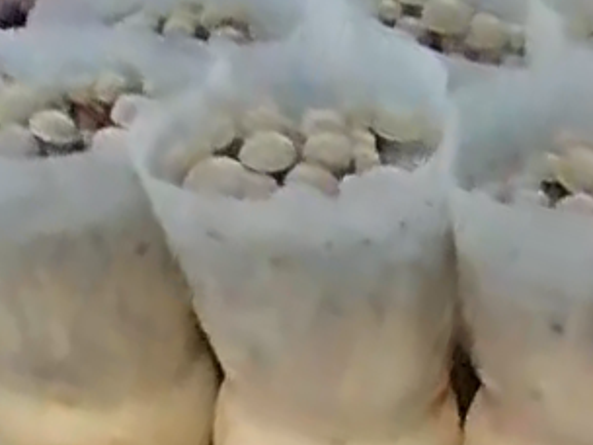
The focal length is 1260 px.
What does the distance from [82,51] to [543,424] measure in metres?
0.304

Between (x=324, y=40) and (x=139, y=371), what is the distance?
0.650 ft

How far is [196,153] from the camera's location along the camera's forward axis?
585mm

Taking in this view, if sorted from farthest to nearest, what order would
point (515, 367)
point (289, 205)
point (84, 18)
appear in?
point (84, 18), point (515, 367), point (289, 205)

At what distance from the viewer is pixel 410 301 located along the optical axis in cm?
57.5

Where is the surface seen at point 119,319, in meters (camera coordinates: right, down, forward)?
(-0.088, 0.048, 0.633)

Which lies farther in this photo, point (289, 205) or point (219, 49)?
point (219, 49)

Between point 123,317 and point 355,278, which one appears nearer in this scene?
point 355,278

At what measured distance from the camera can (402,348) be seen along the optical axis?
0.591m

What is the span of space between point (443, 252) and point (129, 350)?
0.596 feet

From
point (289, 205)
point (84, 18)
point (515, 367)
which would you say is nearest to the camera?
point (289, 205)

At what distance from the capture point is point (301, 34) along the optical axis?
66.6cm

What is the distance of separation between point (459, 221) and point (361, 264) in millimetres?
47

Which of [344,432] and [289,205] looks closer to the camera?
[289,205]

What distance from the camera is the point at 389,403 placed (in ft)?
2.001

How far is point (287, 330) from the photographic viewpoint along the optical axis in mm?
578

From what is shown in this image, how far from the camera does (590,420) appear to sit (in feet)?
1.975

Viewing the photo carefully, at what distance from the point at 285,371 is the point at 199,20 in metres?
0.234

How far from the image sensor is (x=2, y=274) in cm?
61.2

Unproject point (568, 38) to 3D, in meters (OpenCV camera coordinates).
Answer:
(0.152, -0.103, 0.706)

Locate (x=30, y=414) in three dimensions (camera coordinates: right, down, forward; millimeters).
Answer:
(-140, 101, 665)

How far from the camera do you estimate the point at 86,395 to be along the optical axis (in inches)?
26.00

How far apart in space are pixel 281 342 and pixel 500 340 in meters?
0.104
